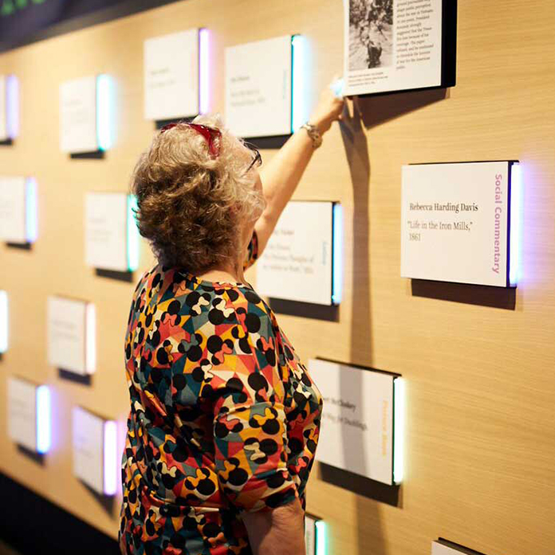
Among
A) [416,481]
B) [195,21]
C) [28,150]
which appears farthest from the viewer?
[28,150]

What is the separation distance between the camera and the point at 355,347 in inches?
88.8

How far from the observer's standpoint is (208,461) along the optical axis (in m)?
1.53

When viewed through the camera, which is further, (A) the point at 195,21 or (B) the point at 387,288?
(A) the point at 195,21

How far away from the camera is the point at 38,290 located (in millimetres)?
3832

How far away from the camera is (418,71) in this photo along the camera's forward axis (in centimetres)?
197

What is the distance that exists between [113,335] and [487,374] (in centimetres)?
181

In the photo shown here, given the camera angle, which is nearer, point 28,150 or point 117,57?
point 117,57

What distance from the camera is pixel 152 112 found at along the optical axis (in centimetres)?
298

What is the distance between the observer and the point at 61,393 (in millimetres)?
3684

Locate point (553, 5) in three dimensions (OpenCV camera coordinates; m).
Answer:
(0.58, -0.57, 1.71)

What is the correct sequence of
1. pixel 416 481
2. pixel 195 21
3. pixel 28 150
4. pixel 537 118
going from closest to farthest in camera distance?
pixel 537 118
pixel 416 481
pixel 195 21
pixel 28 150

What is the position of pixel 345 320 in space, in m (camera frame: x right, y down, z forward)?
(0.19, 0.12, 2.28)

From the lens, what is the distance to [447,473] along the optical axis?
2008 millimetres

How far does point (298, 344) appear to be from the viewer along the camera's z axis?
2453 millimetres

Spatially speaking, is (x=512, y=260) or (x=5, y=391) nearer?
(x=512, y=260)

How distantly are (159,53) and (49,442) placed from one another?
1937mm

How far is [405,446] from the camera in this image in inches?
83.6

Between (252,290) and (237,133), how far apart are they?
1.15 meters

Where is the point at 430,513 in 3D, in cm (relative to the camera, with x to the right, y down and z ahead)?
(39, 60, 206)

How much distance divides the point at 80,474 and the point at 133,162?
4.60 feet

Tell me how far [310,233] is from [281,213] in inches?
4.1

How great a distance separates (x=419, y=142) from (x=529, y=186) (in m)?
0.34
